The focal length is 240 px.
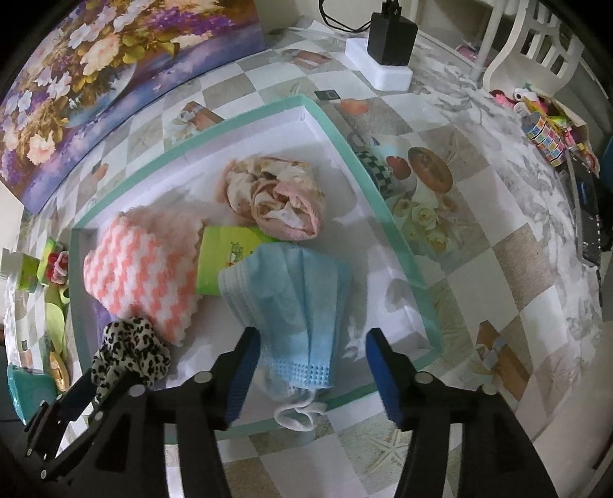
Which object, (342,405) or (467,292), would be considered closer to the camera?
(342,405)

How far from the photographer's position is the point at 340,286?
0.438 ft

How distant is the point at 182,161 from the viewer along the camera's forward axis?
0.184m

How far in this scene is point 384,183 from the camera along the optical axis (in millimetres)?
179

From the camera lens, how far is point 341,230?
16.7 centimetres

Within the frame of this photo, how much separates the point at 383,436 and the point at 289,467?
2.92 inches

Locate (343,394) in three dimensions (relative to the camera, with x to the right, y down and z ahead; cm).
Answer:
(2.1, 7.8, 13.2)

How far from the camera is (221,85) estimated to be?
0.734 feet

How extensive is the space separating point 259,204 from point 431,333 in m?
0.134

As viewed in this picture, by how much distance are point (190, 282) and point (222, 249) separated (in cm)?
3.3

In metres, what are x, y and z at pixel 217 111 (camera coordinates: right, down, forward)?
(-0.107, -0.182, 0.209)

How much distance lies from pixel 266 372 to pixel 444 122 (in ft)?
0.972

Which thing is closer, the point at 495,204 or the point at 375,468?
the point at 375,468

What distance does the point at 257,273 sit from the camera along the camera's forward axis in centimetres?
12.1

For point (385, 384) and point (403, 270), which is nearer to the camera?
point (385, 384)

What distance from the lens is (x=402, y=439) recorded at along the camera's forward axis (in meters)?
0.131

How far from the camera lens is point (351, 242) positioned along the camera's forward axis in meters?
0.164

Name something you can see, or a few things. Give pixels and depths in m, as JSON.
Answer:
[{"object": "pink-and-white zigzag cloth", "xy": [145, 264], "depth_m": 0.135}, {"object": "blue face mask", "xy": [295, 290], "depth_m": 0.122}, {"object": "floral pink cloth", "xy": [276, 195], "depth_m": 0.139}, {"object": "power strip", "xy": [390, 77], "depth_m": 0.192}, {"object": "teal-rimmed white tray", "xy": [377, 274], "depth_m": 0.158}, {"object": "black-and-white leopard scrunchie", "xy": [130, 344], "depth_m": 0.130}]
